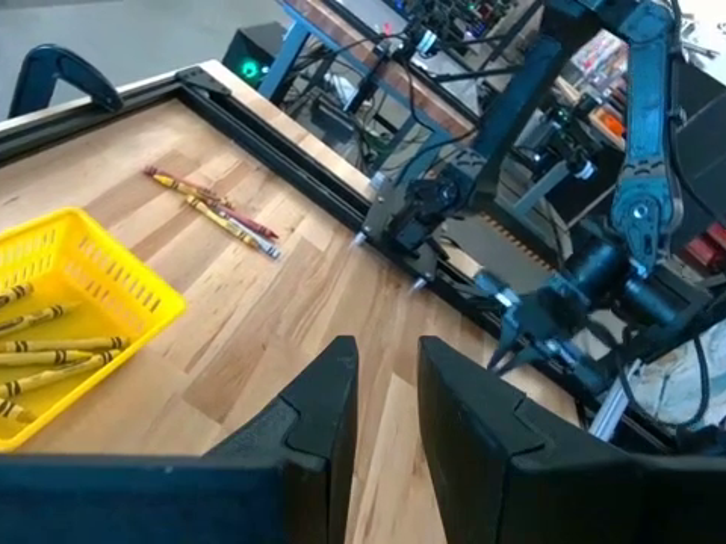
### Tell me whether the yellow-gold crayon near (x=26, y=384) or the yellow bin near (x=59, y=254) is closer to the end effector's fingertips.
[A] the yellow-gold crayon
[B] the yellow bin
A

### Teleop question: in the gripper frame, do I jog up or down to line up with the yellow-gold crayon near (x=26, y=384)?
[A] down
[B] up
A

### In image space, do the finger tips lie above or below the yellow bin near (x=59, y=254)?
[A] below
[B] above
A

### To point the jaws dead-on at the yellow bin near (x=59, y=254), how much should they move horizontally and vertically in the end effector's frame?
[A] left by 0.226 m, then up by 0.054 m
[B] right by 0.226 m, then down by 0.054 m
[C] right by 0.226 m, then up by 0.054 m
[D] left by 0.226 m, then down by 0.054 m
D

